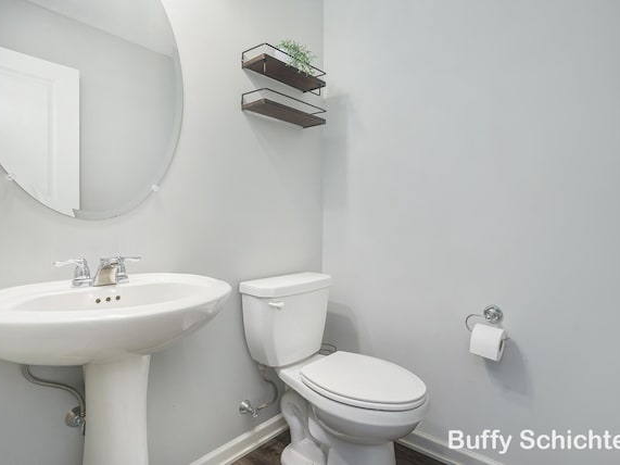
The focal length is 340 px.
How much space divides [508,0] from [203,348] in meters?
1.86

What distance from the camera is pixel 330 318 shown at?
1940 mm

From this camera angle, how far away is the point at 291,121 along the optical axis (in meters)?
1.70

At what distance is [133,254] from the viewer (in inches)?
45.7

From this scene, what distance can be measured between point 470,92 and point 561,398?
1247 mm

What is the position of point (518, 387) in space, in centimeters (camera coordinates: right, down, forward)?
(82, 61, 136)

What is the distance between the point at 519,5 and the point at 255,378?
6.30 ft

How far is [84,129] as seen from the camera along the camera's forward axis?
1070 millimetres

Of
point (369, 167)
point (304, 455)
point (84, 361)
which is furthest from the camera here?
point (369, 167)

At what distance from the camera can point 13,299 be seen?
0.83m

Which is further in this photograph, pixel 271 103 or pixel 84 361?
pixel 271 103

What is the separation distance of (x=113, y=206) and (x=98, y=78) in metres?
0.42

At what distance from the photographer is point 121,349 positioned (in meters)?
0.75

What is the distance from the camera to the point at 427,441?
158 centimetres

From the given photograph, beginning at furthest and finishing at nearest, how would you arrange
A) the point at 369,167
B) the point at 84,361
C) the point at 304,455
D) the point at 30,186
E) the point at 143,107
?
the point at 369,167
the point at 304,455
the point at 143,107
the point at 30,186
the point at 84,361

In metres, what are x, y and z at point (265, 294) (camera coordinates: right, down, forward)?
(-0.18, 0.26, 1.39)

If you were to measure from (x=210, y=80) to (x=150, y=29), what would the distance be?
26 centimetres

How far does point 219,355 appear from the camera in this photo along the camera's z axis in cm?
143

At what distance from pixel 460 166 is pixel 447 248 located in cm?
36

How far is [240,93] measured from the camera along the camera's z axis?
150 cm

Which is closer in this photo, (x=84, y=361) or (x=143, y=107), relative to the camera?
(x=84, y=361)

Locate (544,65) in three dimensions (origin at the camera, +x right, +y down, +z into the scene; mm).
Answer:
(885, -630, 1299)

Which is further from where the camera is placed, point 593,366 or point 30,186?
point 593,366
